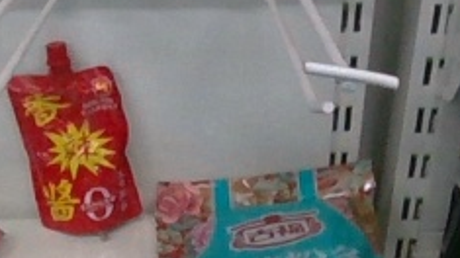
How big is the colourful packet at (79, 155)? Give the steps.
Physical size ≈ 17.5 cm
Opposite edges: (51, 44), (99, 232)
Size in the image = √((99 - 51)² + (232 - 44)²) = 194 px
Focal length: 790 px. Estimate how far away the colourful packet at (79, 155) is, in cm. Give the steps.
Depth = focal length × physical size / size in the image = 790 × 17.5 / 194 = 71.3 cm
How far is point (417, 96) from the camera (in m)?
0.701
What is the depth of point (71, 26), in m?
0.657
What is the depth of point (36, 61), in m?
0.676
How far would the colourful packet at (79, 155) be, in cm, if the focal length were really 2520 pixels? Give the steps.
Depth = focal length × physical size / size in the image = 2520 × 17.5 / 194 = 227.3 cm
